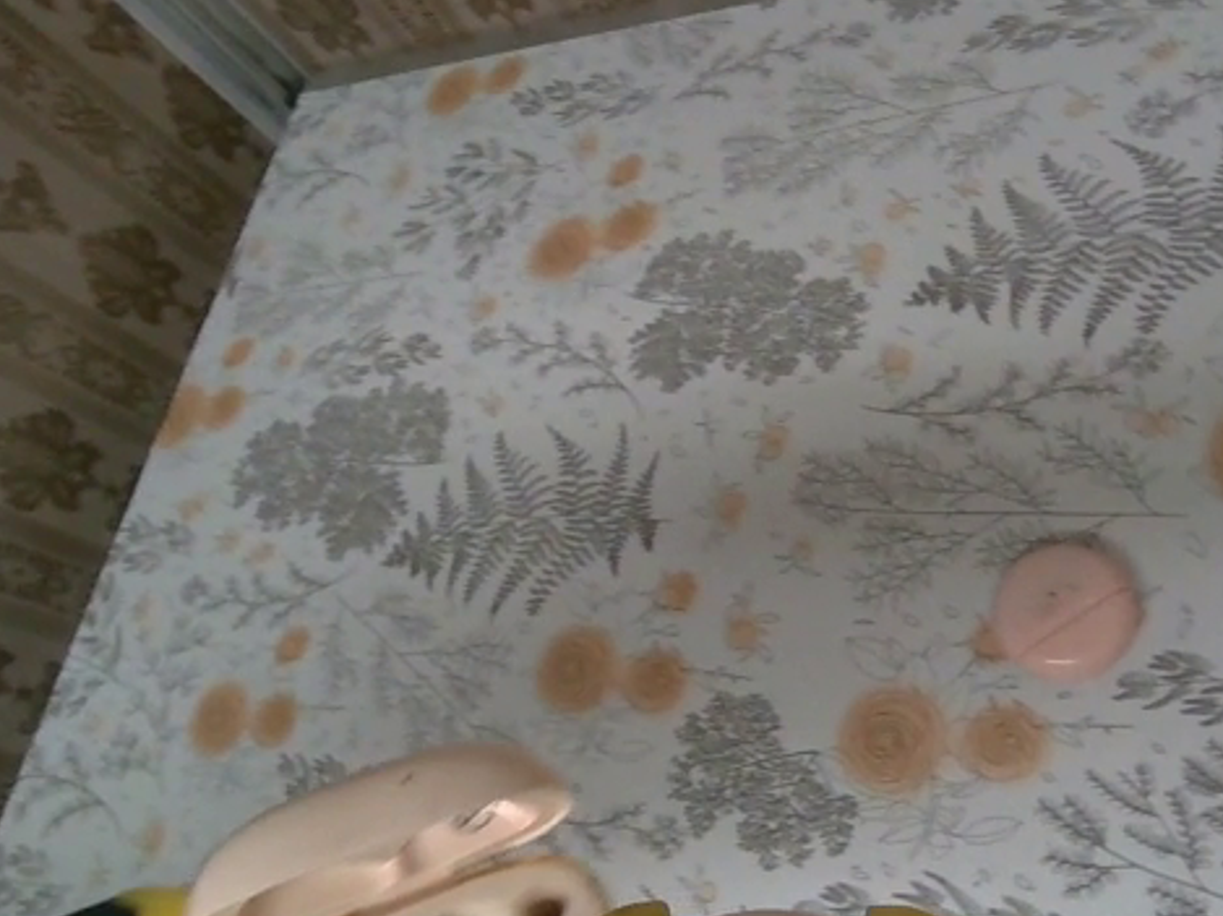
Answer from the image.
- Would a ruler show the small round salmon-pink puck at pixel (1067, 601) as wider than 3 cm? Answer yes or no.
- Yes
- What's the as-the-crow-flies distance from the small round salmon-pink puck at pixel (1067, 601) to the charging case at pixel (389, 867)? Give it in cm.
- The distance is about 27 cm.
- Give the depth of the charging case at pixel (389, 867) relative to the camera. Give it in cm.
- It's 14 cm away.
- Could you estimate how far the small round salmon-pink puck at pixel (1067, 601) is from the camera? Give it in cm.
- Depth: 35 cm.
